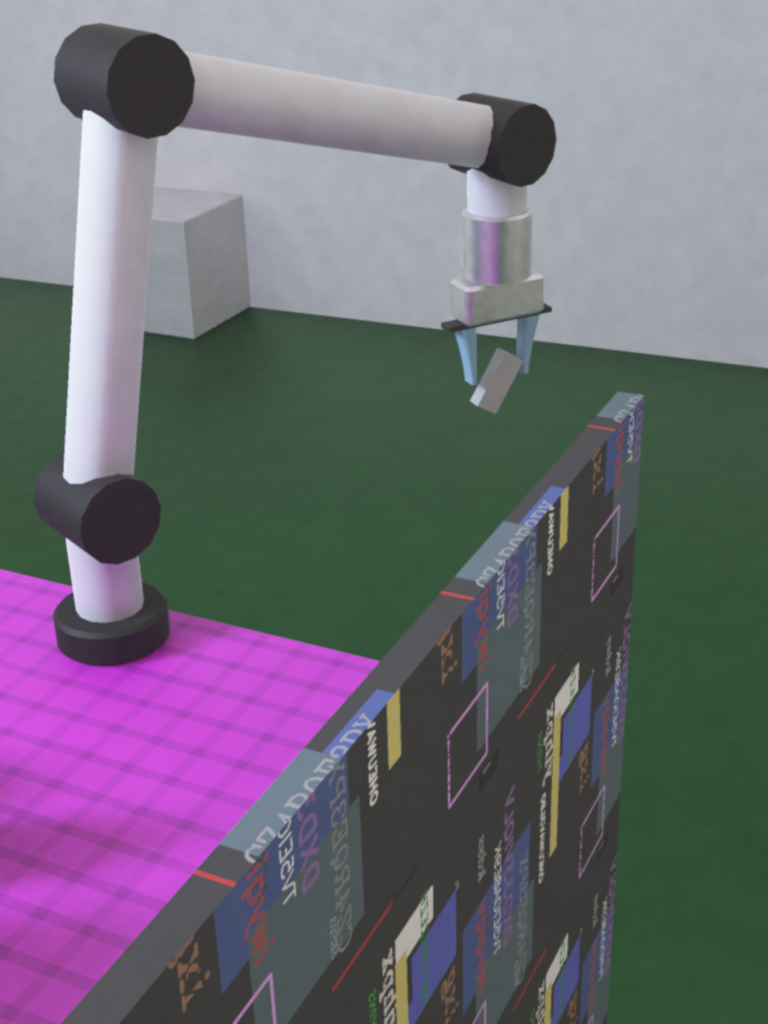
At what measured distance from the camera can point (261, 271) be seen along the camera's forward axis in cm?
411.8

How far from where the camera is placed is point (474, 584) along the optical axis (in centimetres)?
81.3

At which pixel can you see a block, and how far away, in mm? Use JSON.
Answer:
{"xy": [496, 380], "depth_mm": 1517}

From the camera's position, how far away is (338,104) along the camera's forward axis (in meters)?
1.24

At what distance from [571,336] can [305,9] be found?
1.11 metres

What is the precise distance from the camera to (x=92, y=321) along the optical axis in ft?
3.83

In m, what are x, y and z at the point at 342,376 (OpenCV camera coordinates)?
(-0.107, -0.349, 3.662)

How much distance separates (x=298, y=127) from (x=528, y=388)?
2371 mm

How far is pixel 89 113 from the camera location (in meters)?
1.12

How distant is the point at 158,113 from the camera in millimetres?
1115

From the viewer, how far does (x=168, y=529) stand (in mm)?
2919

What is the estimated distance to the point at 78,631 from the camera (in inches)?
49.62

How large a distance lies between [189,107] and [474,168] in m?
0.36

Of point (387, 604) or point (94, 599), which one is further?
point (387, 604)

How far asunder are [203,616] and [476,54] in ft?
5.78

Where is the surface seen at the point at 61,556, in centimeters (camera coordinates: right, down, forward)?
(-64.1, 8.8, 282.7)

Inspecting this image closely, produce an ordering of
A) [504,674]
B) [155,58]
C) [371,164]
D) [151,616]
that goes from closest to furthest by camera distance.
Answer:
[504,674]
[155,58]
[151,616]
[371,164]

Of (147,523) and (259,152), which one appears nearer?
(147,523)
